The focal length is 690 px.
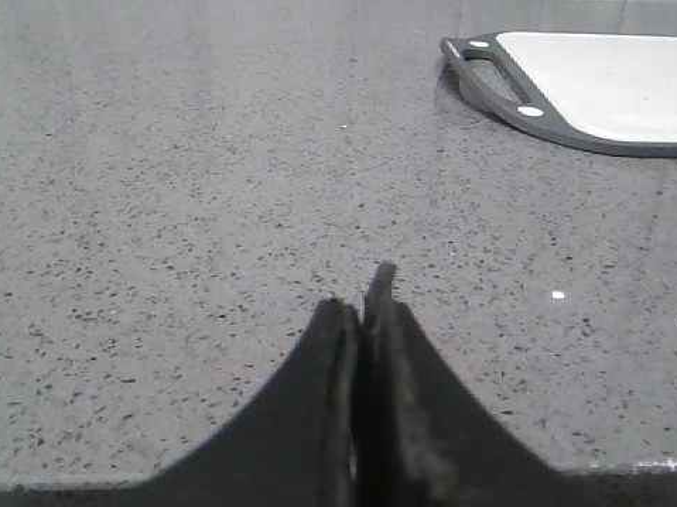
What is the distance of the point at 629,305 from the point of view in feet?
0.837

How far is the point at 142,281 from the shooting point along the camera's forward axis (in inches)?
10.13

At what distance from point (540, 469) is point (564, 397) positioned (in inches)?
5.96

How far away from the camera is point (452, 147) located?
37.3 cm

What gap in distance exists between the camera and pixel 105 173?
1.086 feet

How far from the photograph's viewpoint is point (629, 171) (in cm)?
35.6

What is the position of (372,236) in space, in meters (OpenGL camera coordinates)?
(0.014, 0.007, -0.289)

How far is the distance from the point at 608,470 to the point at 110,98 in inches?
13.51

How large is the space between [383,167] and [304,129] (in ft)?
0.203

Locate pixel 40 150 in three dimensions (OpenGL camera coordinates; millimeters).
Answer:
(-147, 52, -349)

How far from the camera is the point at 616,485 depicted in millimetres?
192

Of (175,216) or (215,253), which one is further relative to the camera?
(175,216)

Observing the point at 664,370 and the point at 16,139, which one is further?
the point at 16,139

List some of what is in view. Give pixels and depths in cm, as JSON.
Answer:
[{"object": "cutting board", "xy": [652, 91], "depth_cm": 45.2}]

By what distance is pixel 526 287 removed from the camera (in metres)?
0.263

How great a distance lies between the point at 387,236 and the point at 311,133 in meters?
0.116

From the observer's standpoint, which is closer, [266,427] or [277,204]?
[266,427]

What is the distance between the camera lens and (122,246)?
0.908ft
